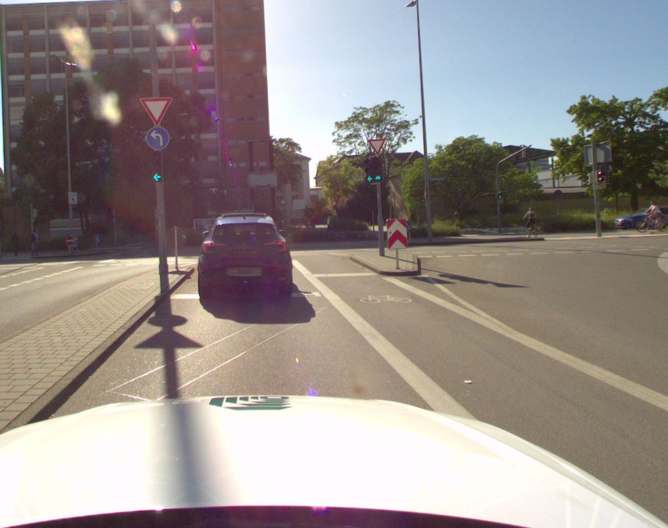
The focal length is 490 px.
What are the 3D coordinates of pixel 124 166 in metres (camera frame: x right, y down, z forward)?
(-21.77, -9.73, 46.34)

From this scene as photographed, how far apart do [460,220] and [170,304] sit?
1686 inches

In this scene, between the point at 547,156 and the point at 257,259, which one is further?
the point at 547,156

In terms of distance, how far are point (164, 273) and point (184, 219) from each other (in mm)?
45801

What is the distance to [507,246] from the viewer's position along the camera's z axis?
20.2 m

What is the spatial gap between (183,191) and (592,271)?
4338 centimetres

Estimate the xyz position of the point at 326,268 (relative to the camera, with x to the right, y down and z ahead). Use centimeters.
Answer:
(-35, 10, 1404)

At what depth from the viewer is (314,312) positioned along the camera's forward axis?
7.67 meters

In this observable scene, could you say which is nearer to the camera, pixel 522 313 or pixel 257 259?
pixel 522 313

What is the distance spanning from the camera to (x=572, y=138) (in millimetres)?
49910

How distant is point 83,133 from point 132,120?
8.23 meters

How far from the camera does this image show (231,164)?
76.4 meters

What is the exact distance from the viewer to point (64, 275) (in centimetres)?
1376

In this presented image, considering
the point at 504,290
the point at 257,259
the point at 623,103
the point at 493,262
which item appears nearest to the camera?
the point at 257,259

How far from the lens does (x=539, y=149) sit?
76.1m

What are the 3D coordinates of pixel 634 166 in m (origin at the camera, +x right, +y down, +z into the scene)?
(24.48, -8.40, 45.83)

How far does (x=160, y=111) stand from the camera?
38.6ft

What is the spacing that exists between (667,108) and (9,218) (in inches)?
2892

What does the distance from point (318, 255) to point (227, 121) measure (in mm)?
63247

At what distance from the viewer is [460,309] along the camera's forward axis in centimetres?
818

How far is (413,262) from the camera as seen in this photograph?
46.0 ft

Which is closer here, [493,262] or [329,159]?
[493,262]

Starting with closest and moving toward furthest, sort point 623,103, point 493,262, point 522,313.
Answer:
point 522,313, point 493,262, point 623,103
